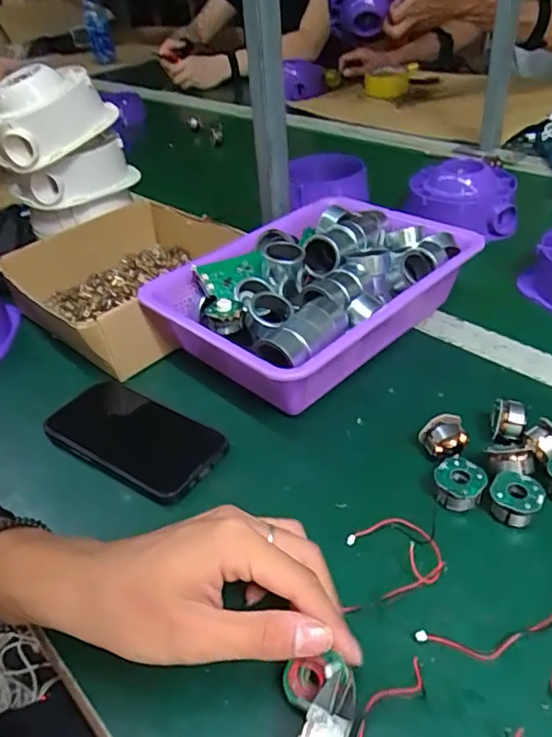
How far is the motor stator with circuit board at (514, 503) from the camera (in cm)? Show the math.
Edges: (518, 472), (518, 528)
Actual size ≈ 3.7 cm
Size in the image = 528 − 472 = 56 px
Focal length ≈ 570 px
Distance = focal length × actual size ÷ size in the image = 570 × 3.7 ÷ 56 = 37.7 cm
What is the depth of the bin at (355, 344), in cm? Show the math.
Edges: (246, 390), (461, 228)
Actual size ≈ 25.4 cm
Size in the image = √((461 − 246)² + (390 − 228)²) = 269 px
Distance = focal length × actual size ÷ size in the image = 570 × 25.4 ÷ 269 = 53.8 cm
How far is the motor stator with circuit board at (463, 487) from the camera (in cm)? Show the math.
Edges: (458, 454), (458, 513)
Actual size ≈ 3.9 cm
Size in the image = 513 − 454 = 59 px
Distance = focal length × actual size ÷ size in the image = 570 × 3.9 ÷ 59 = 37.7 cm
